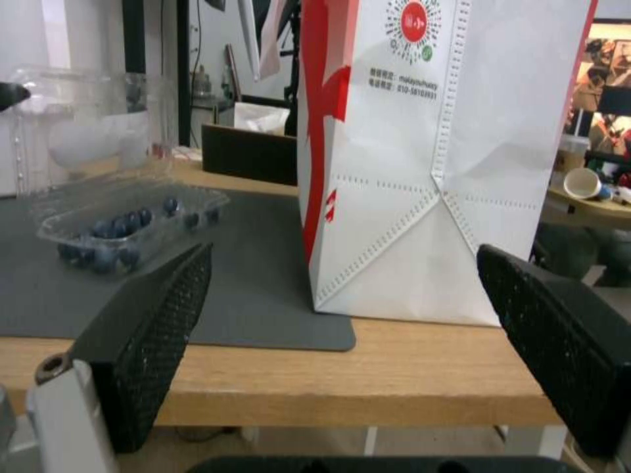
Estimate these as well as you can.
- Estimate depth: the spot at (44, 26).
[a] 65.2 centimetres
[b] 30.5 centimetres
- a
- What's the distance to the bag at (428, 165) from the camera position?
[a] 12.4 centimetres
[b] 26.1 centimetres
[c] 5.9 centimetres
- b
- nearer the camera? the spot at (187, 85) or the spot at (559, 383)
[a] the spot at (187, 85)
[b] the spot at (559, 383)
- b
